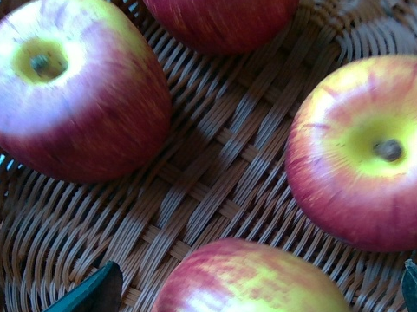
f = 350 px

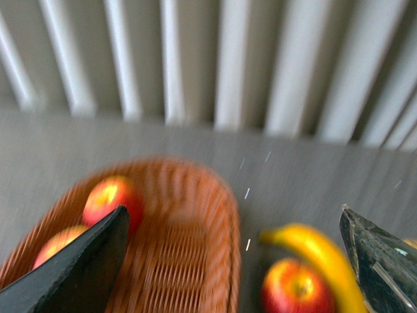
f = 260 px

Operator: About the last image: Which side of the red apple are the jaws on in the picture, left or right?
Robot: right
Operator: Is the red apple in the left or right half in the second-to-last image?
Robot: right
